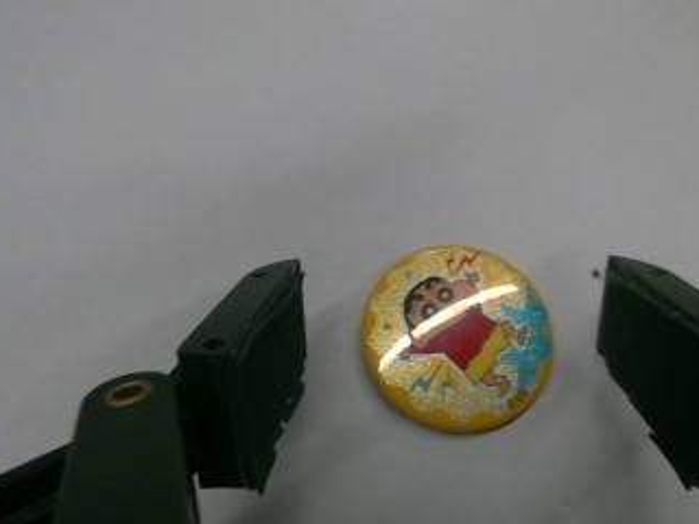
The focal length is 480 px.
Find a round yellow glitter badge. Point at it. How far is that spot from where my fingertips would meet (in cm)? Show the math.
Where the fingertips would meet: at (444, 293), depth ≈ 11.4 cm
Round yellow glitter badge: at (457, 332), depth ≈ 10.5 cm
Forward = object depth - fingertip depth = 10.5 - 11.4 = -0.9 cm
Right of the fingertips ≈ 0.2 cm
Down from the fingertips ≈ 0.8 cm
Total distance = √(forward² + right² + down²) = √((-0.9)² + 0.2² + 0.8²) = 1.2 cm
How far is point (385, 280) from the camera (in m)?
0.114
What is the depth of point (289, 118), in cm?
14.7
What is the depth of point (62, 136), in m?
0.142
